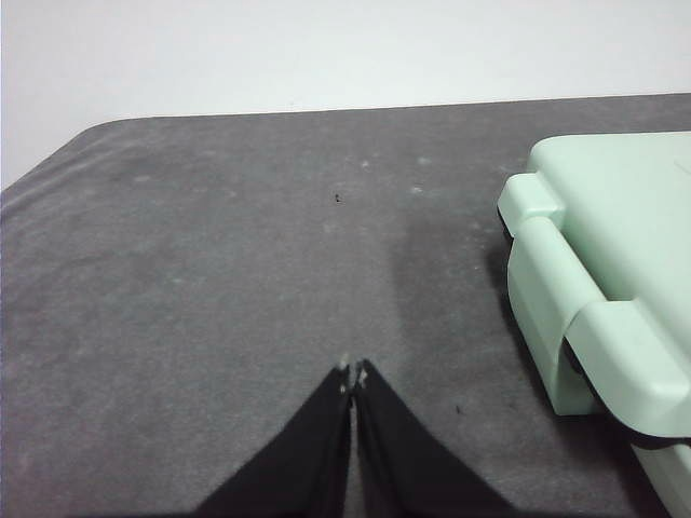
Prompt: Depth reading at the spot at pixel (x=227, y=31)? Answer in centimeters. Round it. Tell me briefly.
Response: About 63 cm.

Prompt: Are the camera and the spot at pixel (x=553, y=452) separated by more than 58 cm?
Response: No.

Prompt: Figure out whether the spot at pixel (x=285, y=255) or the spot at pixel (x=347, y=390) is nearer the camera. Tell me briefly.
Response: Going with the spot at pixel (x=347, y=390).

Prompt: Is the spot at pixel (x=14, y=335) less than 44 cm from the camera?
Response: Yes.

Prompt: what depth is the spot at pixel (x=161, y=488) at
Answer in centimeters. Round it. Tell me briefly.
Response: 22 cm or so.

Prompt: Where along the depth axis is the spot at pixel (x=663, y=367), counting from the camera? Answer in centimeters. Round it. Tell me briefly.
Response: The camera is 17 cm from the spot at pixel (x=663, y=367).

